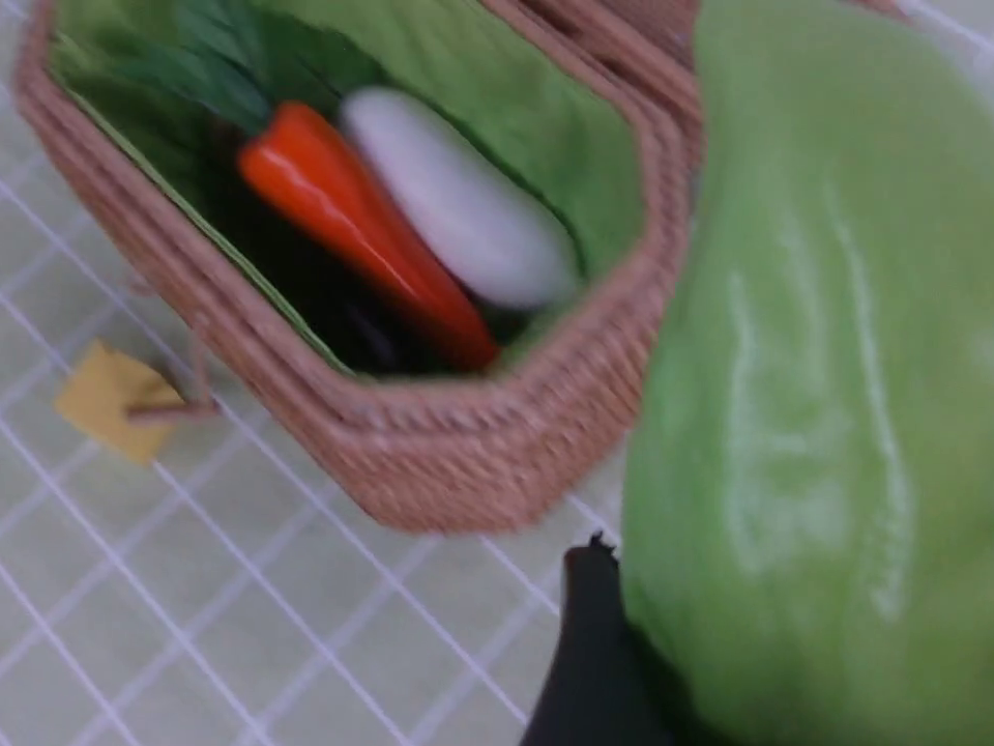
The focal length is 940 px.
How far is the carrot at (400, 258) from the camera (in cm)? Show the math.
Actual span ≈ 12.6 cm
Opposite edges: (264, 131), (498, 349)
Span in the image = √((498 − 264)² + (349 − 131)²) = 320 px
Distance = focal length × actual span / span in the image = 940 × 12.6 / 320 = 37.0 cm
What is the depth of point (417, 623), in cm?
39.6
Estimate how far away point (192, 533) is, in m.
0.42
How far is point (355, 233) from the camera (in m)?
0.37
